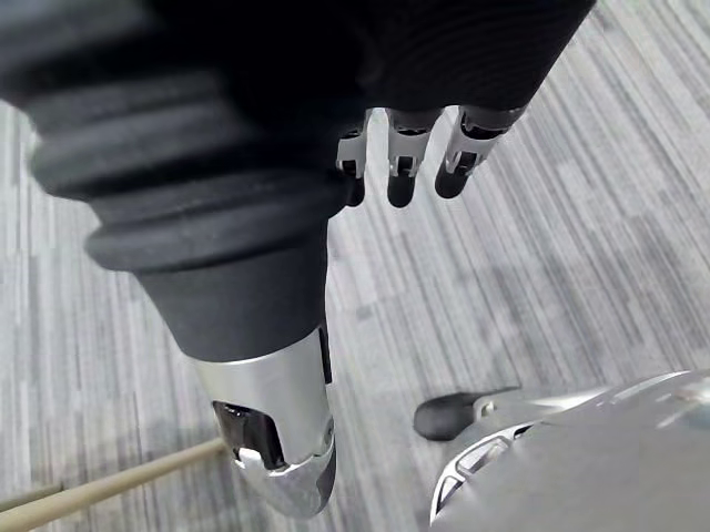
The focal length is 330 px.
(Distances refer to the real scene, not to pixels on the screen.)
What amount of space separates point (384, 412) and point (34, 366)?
0.861 metres

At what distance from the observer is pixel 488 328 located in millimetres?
568

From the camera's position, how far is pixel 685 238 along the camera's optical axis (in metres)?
0.533

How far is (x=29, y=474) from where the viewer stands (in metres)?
0.741

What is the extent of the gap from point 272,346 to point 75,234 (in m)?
1.082

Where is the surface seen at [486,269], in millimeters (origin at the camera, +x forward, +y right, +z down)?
(592, 247, -15)

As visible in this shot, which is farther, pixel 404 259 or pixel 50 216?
pixel 50 216

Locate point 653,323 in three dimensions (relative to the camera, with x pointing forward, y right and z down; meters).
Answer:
(0.517, 0.477, 0.069)

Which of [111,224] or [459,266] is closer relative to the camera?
[111,224]

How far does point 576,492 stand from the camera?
12.1cm

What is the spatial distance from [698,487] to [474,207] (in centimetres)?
56.9

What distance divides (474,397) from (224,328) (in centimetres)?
54.8

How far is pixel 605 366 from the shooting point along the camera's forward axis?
1.701 ft

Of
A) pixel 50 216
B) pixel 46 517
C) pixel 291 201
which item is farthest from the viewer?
pixel 50 216

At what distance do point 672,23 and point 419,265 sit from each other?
66.5 cm

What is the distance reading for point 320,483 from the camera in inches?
4.18

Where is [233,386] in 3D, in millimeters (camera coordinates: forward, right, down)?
(78, -26, 25)

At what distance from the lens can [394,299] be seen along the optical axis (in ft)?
2.025

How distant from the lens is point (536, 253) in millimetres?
580

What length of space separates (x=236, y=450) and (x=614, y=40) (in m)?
0.914

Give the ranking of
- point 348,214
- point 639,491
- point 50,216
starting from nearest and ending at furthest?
point 639,491 < point 348,214 < point 50,216

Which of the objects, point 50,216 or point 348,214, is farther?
point 50,216

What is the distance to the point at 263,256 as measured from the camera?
53 mm
